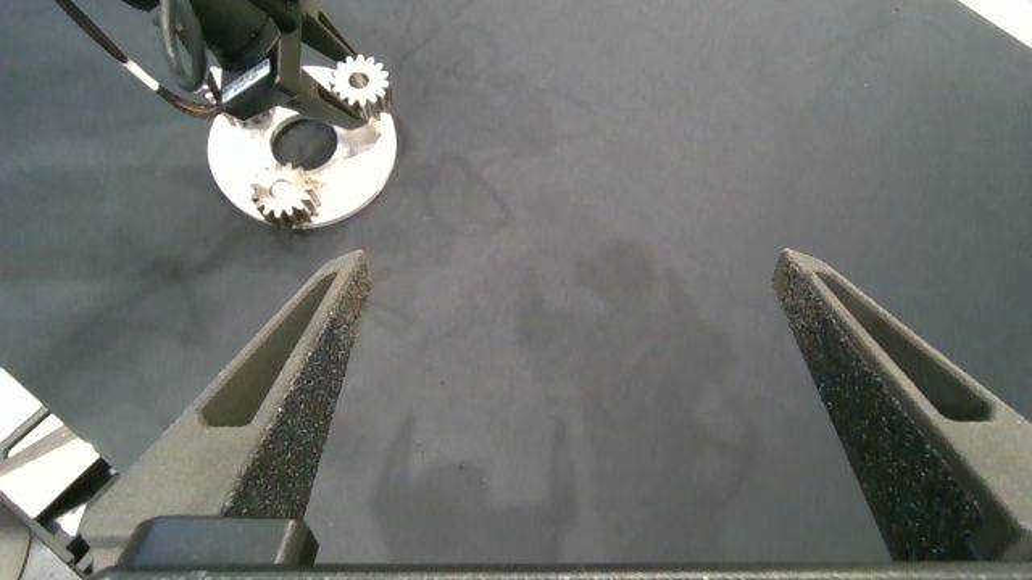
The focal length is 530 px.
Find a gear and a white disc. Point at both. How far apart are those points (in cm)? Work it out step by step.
Gear: pixel (360, 82), depth ≈ 38.0 cm
White disc: pixel (352, 176), depth ≈ 39.6 cm
Gap in the image plane ≈ 6.6 cm
Depth gap = 39.6 − 38.0 = 1.6 cm
Straight-line distance = √(gap in the image plane² + depth gap²) = √(6.6² + 1.6²) = 6.8 cm
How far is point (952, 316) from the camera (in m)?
0.431
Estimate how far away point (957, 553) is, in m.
0.070
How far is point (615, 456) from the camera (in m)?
0.369
